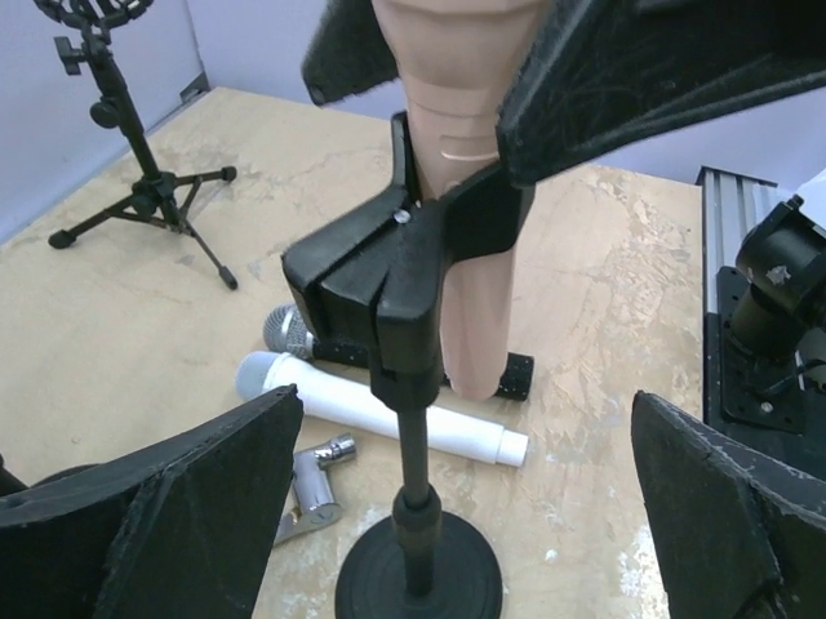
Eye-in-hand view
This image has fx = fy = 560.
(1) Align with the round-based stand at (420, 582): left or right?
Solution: left
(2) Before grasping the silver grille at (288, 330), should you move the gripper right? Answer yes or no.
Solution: no
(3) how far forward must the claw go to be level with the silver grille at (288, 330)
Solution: 21.4 centimetres
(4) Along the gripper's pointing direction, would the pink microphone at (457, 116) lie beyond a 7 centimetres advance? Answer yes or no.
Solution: no
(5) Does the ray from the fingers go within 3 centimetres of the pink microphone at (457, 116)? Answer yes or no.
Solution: no
